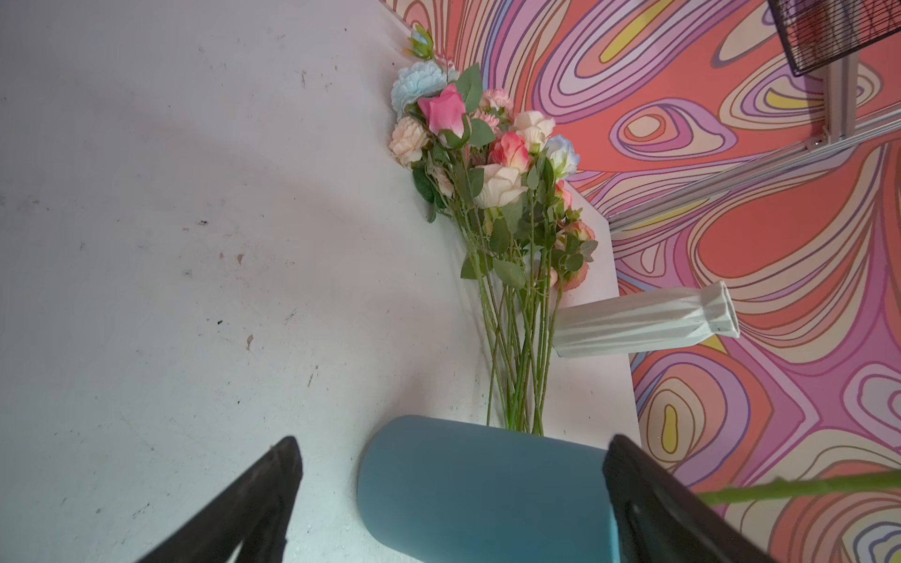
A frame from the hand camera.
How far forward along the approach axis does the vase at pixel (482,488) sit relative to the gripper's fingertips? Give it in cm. 5.9
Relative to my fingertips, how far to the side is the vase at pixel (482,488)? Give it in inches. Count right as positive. 0.7
